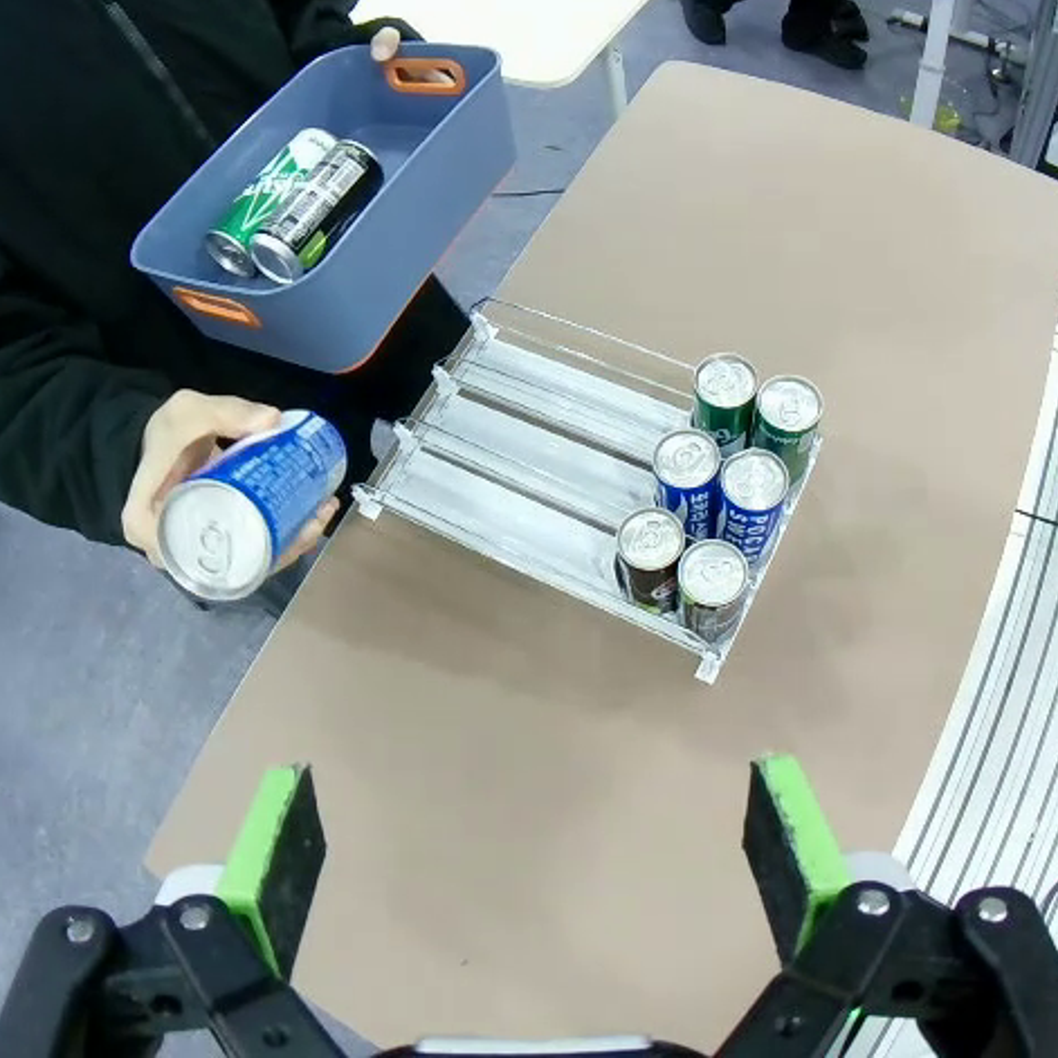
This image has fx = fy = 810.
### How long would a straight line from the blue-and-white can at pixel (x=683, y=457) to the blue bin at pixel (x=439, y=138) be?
~29.8 cm

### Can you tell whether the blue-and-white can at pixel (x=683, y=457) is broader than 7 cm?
No

